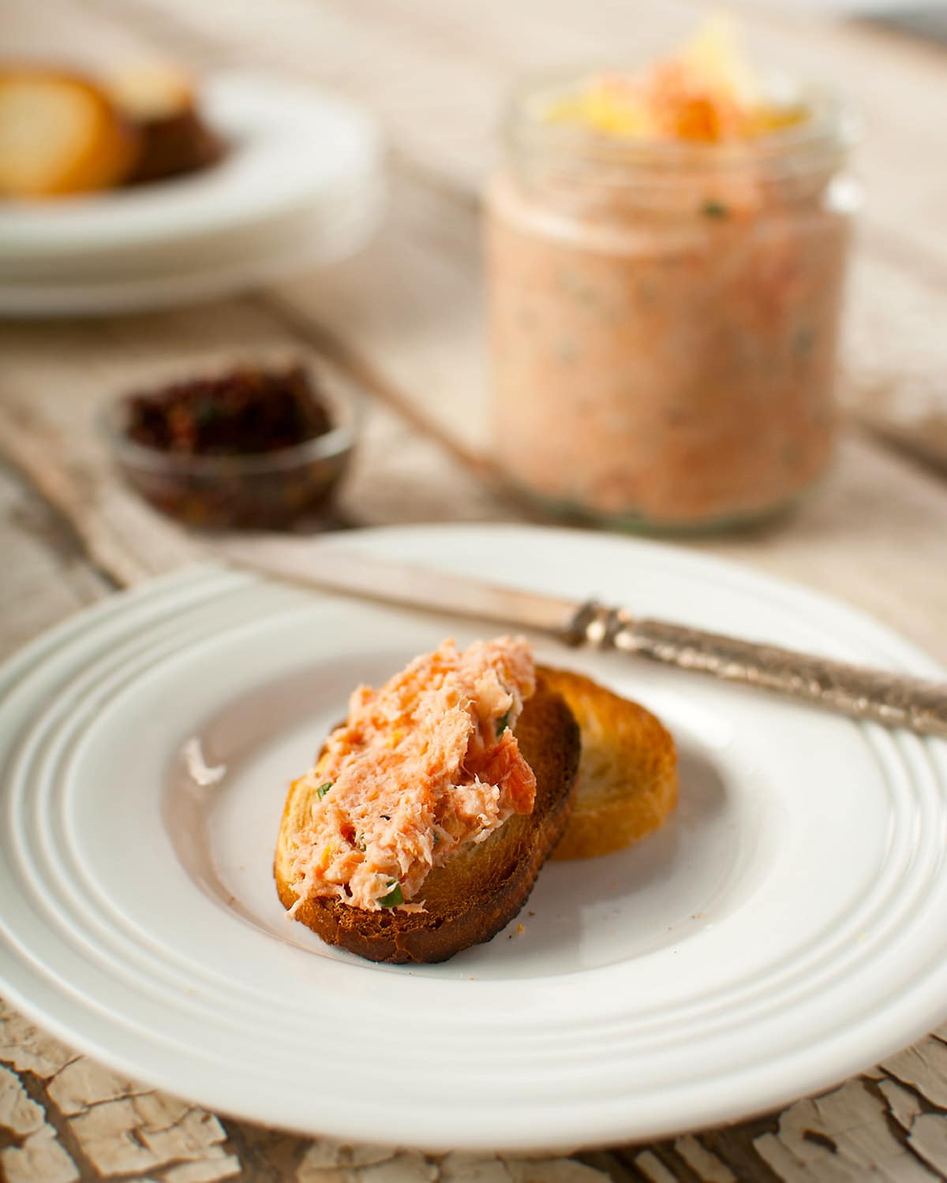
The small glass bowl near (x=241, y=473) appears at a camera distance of 53.0 centimetres.
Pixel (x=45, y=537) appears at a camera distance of 54.3 centimetres.
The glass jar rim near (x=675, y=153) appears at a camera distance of 49.8 centimetres.
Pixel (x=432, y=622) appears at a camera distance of 47.1 centimetres.
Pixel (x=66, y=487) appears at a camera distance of 57.2 centimetres.
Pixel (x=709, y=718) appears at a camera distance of 44.4 centimetres.
